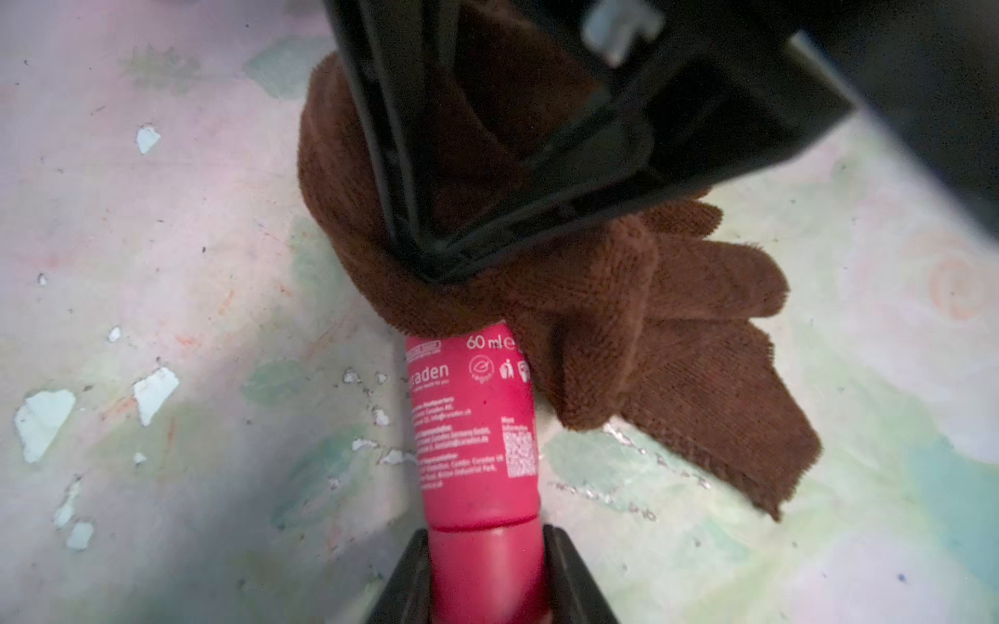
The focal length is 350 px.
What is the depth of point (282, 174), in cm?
12.6
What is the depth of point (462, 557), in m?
0.075
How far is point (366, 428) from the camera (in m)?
0.105
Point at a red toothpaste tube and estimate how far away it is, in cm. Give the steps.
Location: (470, 373)
Edges: (420, 482), (537, 471)
Apparent span = sqrt((537 - 420)^2 + (482 - 471)^2) = 118 px
Real span ≈ 2.7 cm
Depth = focal length * real span / apparent span = 350 * 2.7 / 118 = 8.0 cm
